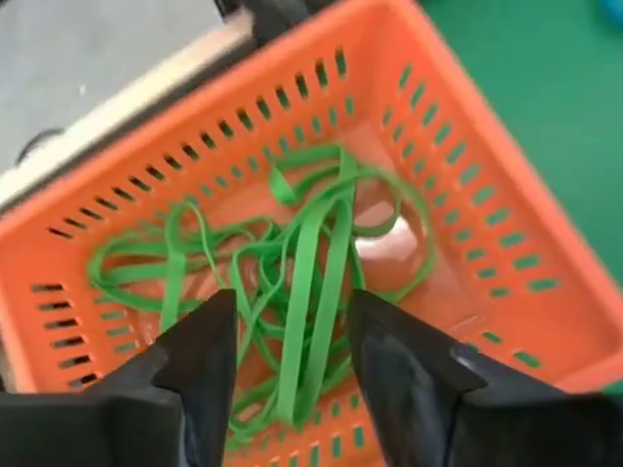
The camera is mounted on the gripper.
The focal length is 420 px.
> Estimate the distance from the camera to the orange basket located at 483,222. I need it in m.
Approximately 0.121m.
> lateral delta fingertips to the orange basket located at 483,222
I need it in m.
Right: 0.057m.
